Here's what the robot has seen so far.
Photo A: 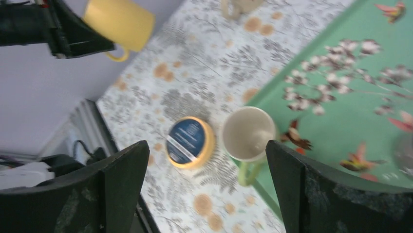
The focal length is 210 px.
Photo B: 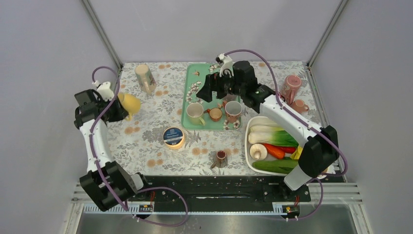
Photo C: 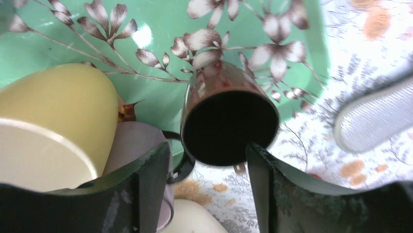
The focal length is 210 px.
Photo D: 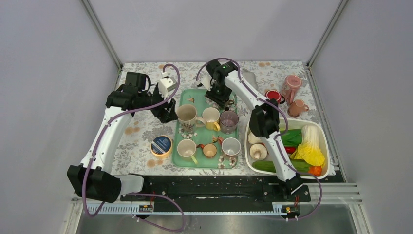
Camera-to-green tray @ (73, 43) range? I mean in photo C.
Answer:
Approx. 178 mm
